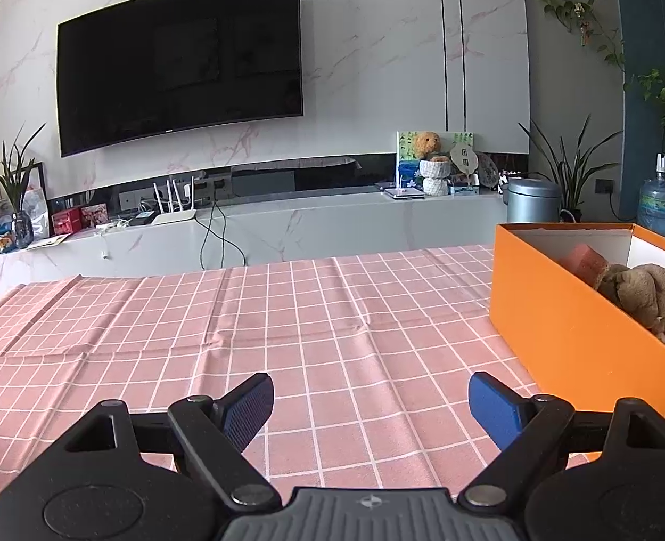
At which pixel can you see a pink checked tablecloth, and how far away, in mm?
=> x=262, y=334, 479 mm
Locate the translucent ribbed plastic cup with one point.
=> I can't see the translucent ribbed plastic cup here.
